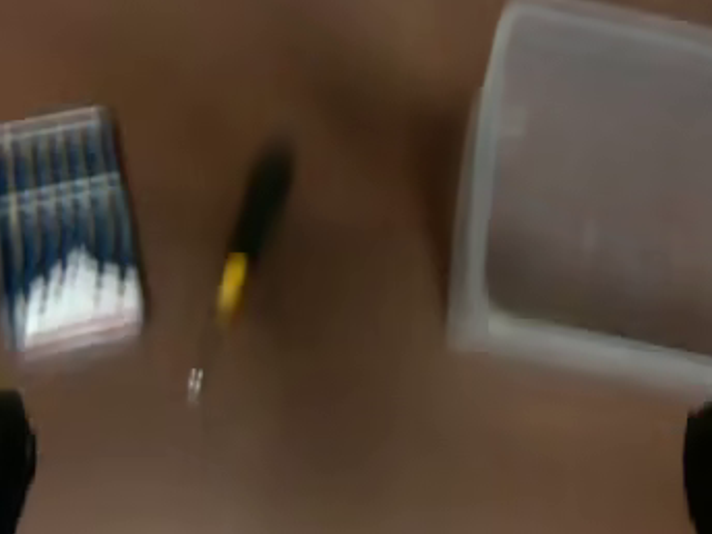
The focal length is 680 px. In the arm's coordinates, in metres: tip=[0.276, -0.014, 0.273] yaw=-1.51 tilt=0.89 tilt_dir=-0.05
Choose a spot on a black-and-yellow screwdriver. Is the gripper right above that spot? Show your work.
Black-and-yellow screwdriver: pixel (243, 226)
Spot straight below the gripper: (280, 481)
Offset right in the picture ≈ -0.031 m
Offset up in the picture ≈ 0.139 m
Picture right, in the arm's axes = (cos(yaw), sin(yaw)) = (cos(-1.51), sin(-1.51)) = (0.061, -0.998)
Picture up, in the arm's axes = (-sin(yaw), cos(yaw)) = (0.998, 0.061)
Move = offset right · picture right + offset up · picture up = -0.031 · (0.061, -0.998) + 0.139 · (0.998, 0.061) = (0.137, 0.039) m
New position = tip + move = (0.276, -0.014) + (0.137, 0.039) = (0.413, 0.025) m
Length of the move = √(0.137² + 0.039²) = 0.142 m
Lined up (within 0.02 m)? 0.142 ≥ 0.02, so no
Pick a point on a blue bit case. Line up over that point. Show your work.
Blue bit case: pixel (69, 226)
Spot straight below the gripper: (280, 481)
Offset right in the picture ≈ -0.128 m
Offset up in the picture ≈ 0.131 m
Picture right, in the arm's axes = (cos(yaw), sin(yaw)) = (cos(-1.51), sin(-1.51)) = (0.061, -0.998)
Picture up, in the arm's axes = (-sin(yaw), cos(yaw)) = (0.998, 0.061)
Move = offset right · picture right + offset up · picture up = -0.128 · (0.061, -0.998) + 0.131 · (0.998, 0.061) = (0.123, 0.136) m
New position = tip + move = (0.276, -0.014) + (0.123, 0.136) = (0.399, 0.122) m
Length of the move = √(0.123² + 0.136²) = 0.183 m
Lined up before the move (within 0.02 m)? 0.183 ≥ 0.02, so no
